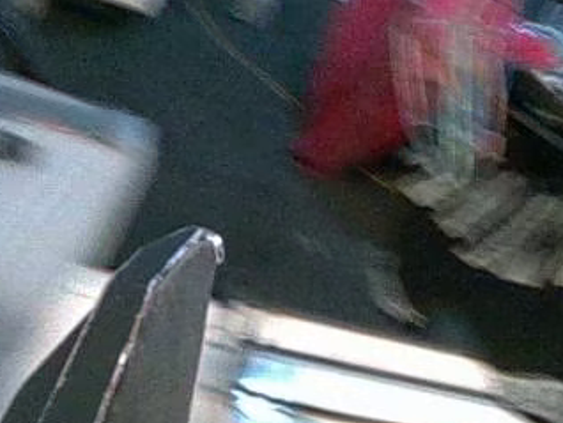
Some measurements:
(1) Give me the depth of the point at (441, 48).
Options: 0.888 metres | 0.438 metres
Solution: 0.888 metres
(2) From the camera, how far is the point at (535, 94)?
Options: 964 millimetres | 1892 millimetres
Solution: 964 millimetres
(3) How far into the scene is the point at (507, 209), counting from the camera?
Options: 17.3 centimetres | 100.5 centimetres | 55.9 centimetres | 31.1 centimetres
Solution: 100.5 centimetres
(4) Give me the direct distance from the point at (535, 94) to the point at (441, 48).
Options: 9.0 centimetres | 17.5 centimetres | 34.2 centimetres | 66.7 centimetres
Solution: 17.5 centimetres
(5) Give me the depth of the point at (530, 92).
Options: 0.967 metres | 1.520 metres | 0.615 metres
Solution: 0.967 metres
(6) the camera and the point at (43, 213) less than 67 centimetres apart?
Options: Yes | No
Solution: No
